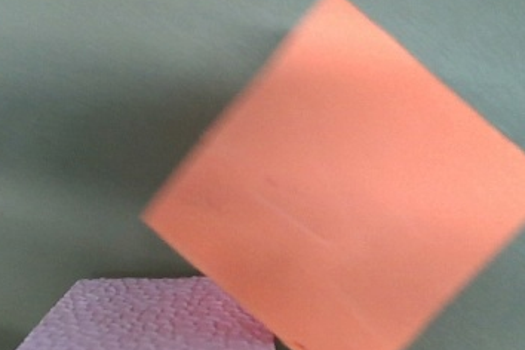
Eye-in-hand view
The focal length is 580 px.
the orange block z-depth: 111 mm.
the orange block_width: 56 mm.
